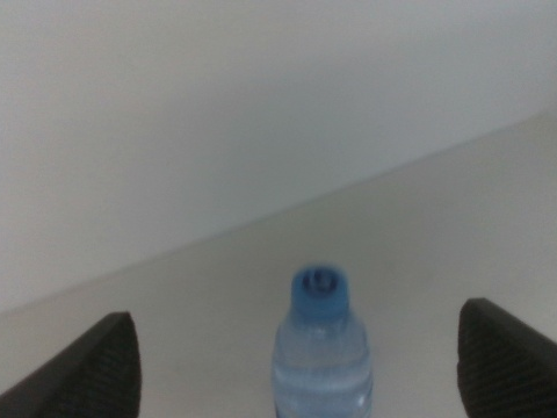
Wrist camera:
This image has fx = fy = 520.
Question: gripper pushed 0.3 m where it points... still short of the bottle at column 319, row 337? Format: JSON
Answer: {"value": false}

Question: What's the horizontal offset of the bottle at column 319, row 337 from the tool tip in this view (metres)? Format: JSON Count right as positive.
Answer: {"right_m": 0.016}

